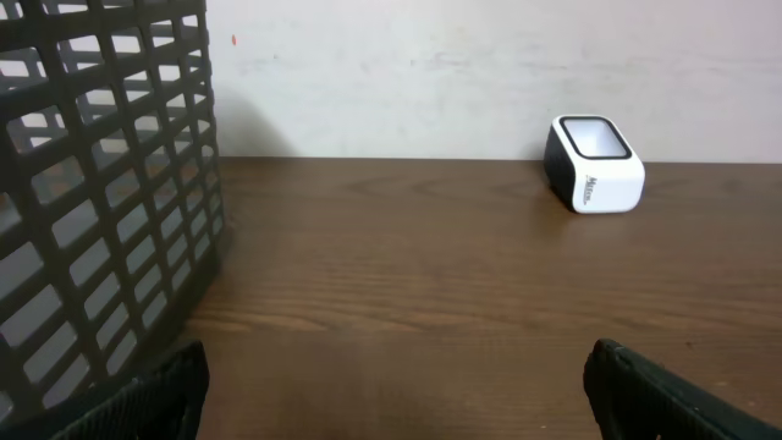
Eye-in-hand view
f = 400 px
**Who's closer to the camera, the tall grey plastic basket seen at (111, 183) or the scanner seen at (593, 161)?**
The tall grey plastic basket

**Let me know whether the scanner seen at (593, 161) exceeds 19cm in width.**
No

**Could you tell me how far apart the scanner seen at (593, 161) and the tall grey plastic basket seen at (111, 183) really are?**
Approx. 0.462m

